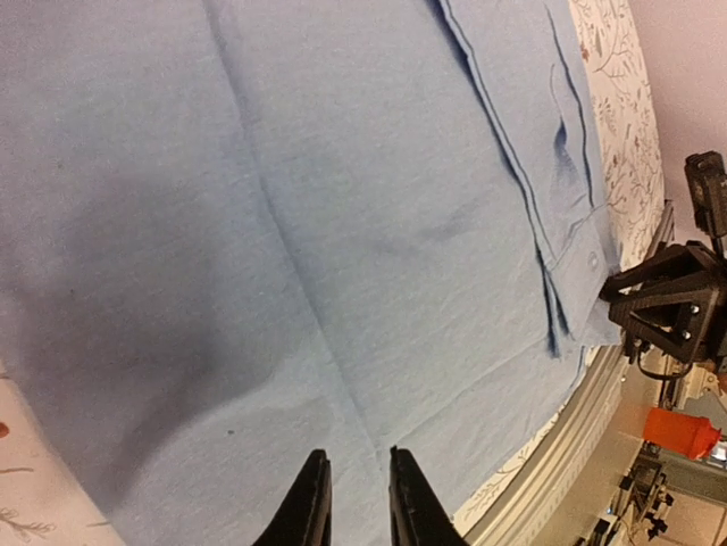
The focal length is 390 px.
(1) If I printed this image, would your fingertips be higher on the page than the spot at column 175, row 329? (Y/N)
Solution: N.
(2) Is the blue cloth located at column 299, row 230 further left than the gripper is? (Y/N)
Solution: Y
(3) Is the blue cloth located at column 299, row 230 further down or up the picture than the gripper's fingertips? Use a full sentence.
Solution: In the picture, the blue cloth located at column 299, row 230 appears further up.
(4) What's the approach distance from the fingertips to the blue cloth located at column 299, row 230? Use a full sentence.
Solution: The gripper's remaining advance to be level with the blue cloth located at column 299, row 230 is 5.1 cm.
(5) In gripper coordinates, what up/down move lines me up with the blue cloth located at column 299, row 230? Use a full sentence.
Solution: The TCP, moving up or down in the tool frame to center on the blue cloth located at column 299, row 230, needs to go 4.6 cm up.
